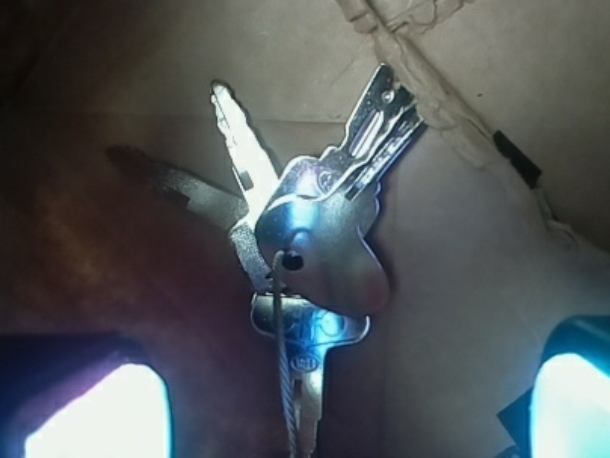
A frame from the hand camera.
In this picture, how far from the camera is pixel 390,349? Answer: 123 mm from the camera.
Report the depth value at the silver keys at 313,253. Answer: I'd say 117 mm.
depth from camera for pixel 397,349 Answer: I'd say 122 mm.
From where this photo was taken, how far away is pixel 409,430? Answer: The depth is 127 mm.
